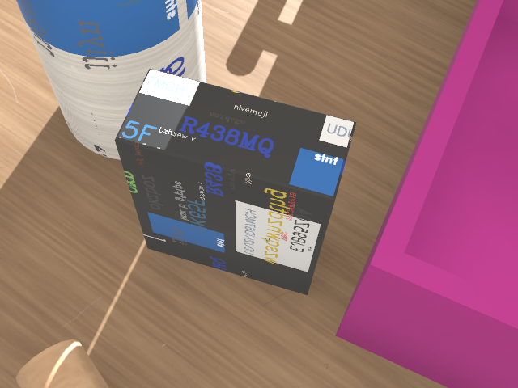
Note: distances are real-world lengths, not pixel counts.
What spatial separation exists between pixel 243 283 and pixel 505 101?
154 millimetres

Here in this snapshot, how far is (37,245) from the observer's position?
10.55 inches

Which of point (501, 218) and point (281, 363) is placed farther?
point (501, 218)

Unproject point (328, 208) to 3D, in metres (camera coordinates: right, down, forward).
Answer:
(0.021, 0.004, 0.193)

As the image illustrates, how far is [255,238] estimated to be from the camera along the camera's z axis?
22.7 cm

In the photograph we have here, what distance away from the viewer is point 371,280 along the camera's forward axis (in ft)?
0.643

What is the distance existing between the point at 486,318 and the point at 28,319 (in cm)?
17.1

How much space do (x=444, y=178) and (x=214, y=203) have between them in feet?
0.401

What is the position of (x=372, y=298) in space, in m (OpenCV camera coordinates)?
(0.037, 0.034, 0.208)

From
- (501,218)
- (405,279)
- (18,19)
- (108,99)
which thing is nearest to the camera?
(405,279)

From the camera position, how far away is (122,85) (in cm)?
23.7

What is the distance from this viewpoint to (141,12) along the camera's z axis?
210 millimetres

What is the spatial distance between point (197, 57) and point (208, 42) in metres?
0.069

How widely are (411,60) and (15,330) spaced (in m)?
0.220

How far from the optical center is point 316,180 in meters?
0.190

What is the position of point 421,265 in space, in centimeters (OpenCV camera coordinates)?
(4.7, 2.1, 18.8)

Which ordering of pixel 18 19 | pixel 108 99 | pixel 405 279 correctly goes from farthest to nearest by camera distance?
pixel 18 19 → pixel 108 99 → pixel 405 279

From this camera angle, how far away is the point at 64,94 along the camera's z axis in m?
0.253

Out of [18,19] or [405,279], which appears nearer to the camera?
[405,279]

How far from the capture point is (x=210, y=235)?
237mm

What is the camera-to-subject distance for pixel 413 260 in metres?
0.189

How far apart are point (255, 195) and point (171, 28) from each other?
0.232 feet
